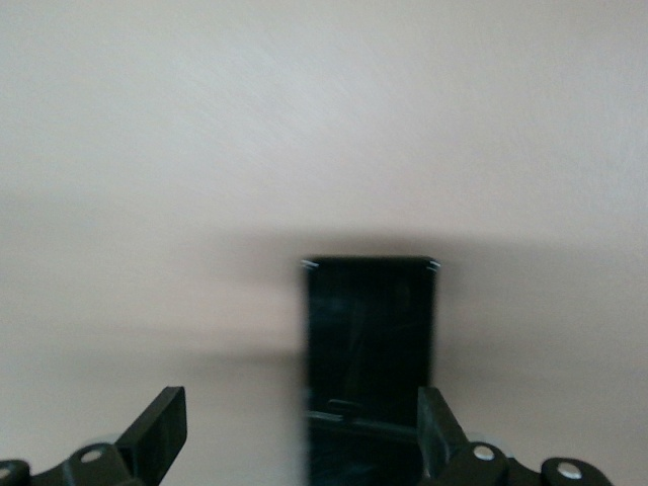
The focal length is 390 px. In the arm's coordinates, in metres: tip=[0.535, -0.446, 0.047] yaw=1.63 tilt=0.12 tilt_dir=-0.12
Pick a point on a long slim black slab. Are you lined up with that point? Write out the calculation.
Long slim black slab: pixel (369, 345)
Where the gripper would land: (309, 351)
Error right in the image ≈ 0.030 m
Error up in the image ≈ 0.004 m
Image right, in the arm's axes = (cos(yaw), sin(yaw)) = (cos(1.63), sin(1.63)) = (-0.059, 0.998)
Image up, in the arm's axes = (-sin(yaw), cos(yaw)) = (-0.998, -0.059)
Move = error right × image right + error up × image up = 0.030 × (-0.059, 0.998) + 0.004 × (-0.998, -0.059) = (-0.006, 0.030) m
Target = tip + move = (0.535, -0.446) + (-0.006, 0.030) = (0.529, -0.416) m
Length of the move = √((-0.006)² + 0.030²) = 0.031 m
Lined up (within 0.02 m)? 0.031 ≥ 0.02, so no
